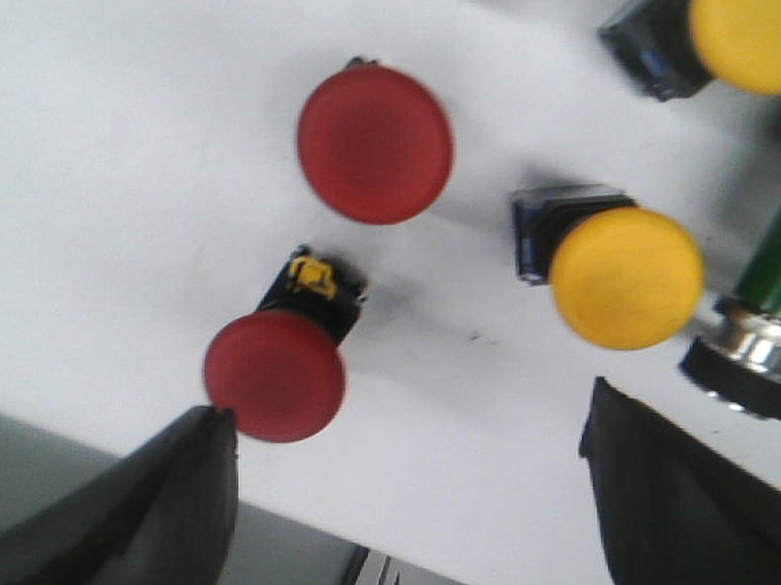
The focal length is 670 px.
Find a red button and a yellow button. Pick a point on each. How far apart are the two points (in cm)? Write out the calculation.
Red button: at (374, 135), depth ≈ 15.9 cm
Yellow button: at (624, 276), depth ≈ 17.1 cm
Offset across the image ≈ 7.1 cm
Depth offset = 17.1 - 15.9 = 1.2 cm
Straight-line distance = √(offset across the image² + depth offset²) = √(7.1² + 1.2²) = 7.2 cm
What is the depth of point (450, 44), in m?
0.224
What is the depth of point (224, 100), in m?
0.230
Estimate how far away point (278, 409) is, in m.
0.180
